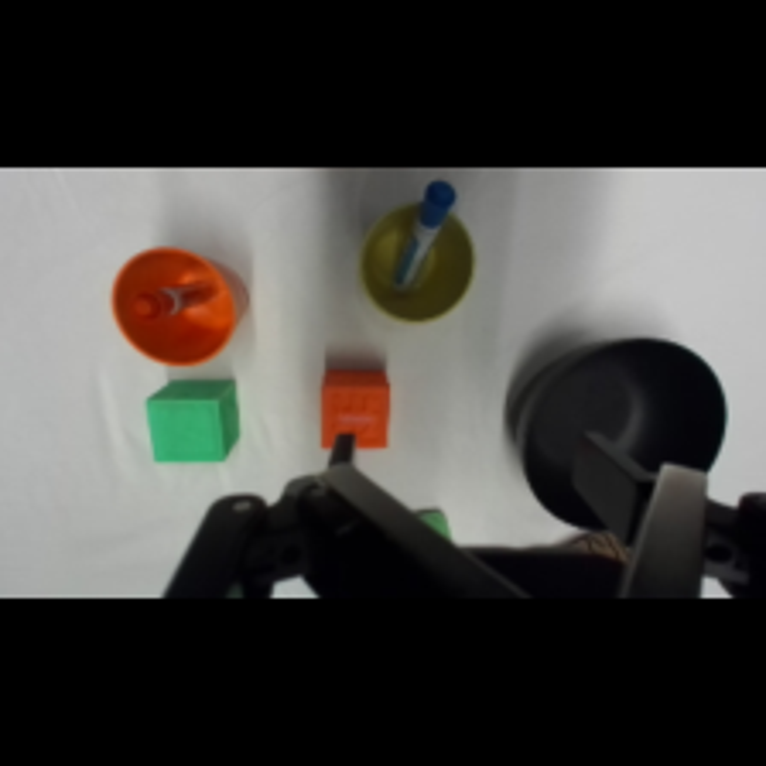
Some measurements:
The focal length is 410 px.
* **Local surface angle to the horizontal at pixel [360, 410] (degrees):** 2 deg
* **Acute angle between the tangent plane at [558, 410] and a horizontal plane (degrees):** 3 deg
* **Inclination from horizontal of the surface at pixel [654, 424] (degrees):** 37 deg
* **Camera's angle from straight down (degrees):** 16 deg
